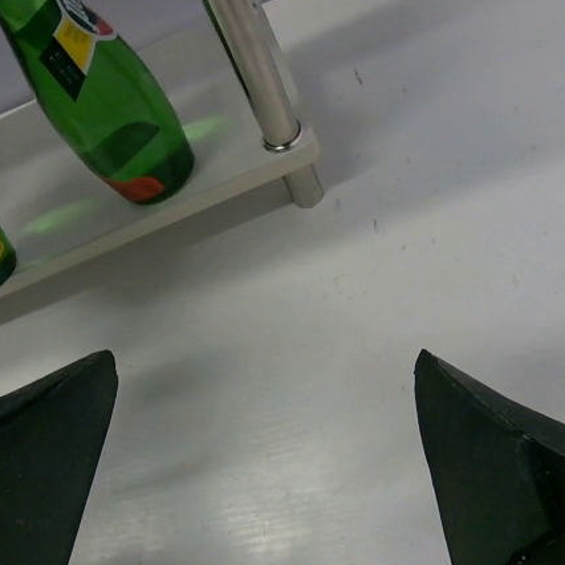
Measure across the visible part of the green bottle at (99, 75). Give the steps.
Real size ~ 6.0 cm
Endpoints: (46, 113), (134, 51)
Size in pixels = sqrt((134 - 46)**2 + (113 - 51)**2) = 108 px
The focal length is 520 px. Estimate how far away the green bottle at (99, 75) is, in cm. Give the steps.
Depth = focal length * real size / size in pixels = 520 * 6.0 / 108 = 28.9 cm
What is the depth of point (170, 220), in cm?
36.2
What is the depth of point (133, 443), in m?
0.352
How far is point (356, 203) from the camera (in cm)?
38.8
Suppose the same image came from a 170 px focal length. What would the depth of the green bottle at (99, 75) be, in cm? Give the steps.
Depth = focal length * real size / size in pixels = 170 * 6.0 / 108 = 9.4 cm
